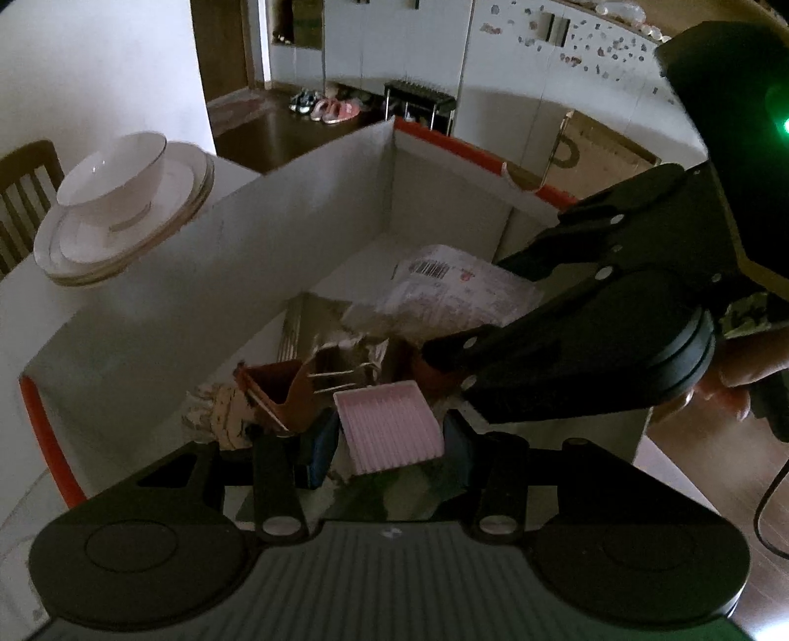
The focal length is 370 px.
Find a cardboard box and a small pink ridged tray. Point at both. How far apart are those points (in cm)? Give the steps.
Cardboard box: at (590, 159), depth: about 125.3 cm
Small pink ridged tray: at (390, 426), depth: about 15.2 cm
Gap in the image plane: about 111.1 cm
Depth gap = 125.3 - 15.2 = 110.1 cm
Straight-line distance = sqrt(gap in the image plane^2 + depth gap^2) = sqrt(111.1^2 + 110.1^2) = 156.4 cm
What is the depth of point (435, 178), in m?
0.248
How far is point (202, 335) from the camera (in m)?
0.207
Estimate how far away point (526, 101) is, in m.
1.412
